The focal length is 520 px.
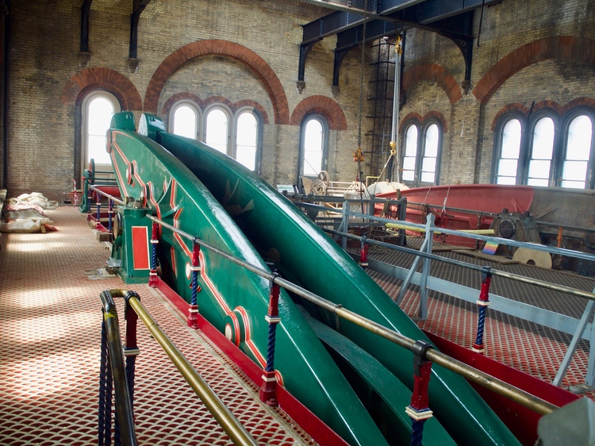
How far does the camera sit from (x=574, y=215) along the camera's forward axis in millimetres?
7598

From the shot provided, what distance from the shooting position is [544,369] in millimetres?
3439

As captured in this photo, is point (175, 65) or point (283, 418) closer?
point (283, 418)

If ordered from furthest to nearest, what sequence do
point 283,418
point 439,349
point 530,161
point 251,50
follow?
point 251,50 → point 530,161 → point 439,349 → point 283,418

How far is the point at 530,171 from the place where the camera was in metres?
12.2

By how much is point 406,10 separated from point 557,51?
354cm

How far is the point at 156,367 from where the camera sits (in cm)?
286

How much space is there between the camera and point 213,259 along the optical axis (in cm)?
346

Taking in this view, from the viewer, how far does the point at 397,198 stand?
1069 cm

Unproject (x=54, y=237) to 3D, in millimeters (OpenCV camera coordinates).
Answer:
(-3451, 208, 7328)

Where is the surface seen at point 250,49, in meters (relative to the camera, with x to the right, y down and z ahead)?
(-1.34, -4.91, 14.64)

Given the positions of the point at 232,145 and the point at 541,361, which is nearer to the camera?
the point at 541,361

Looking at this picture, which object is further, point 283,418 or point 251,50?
point 251,50

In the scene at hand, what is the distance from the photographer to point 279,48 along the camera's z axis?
15109 mm

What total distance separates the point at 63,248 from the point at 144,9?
887cm

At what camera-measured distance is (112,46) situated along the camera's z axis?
12961 millimetres

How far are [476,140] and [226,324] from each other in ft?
37.7

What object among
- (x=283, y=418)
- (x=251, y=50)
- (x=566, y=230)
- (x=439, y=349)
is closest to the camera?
(x=283, y=418)

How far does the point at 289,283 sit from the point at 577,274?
19.2 ft

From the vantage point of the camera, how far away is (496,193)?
30.6ft

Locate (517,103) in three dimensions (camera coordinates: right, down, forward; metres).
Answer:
(5.20, -2.82, 12.20)

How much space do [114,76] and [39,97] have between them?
184cm

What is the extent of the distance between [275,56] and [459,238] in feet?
27.5
